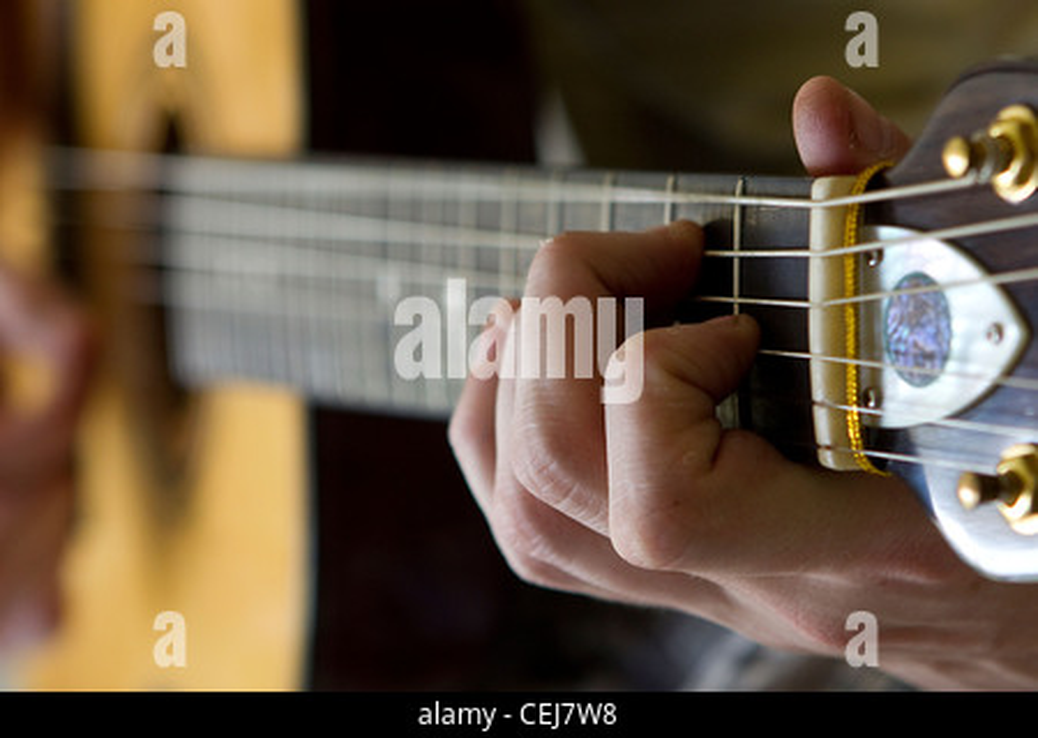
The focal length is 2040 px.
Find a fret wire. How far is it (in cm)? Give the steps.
Pixel: (736, 247)
Edge pixels: (736, 314), (739, 178)
Apparent size = √((739 − 736)² + (314 − 178)²) = 136 px
Real size ≈ 2.4 cm
Distance from the camera = focal length × real size / apparent size = 2040 × 2.4 / 136 = 36.0 cm
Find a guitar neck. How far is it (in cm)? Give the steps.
Pixel: (432, 245)
Edge pixels: (164, 277), (806, 241)
Apparent size = √((806 − 164)² + (277 − 241)²) = 643 px
Real size ≈ 16.4 cm
Distance from the camera = focal length × real size / apparent size = 2040 × 16.4 / 643 = 52.0 cm
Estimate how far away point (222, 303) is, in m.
0.578
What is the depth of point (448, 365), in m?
0.466
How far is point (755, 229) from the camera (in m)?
0.359
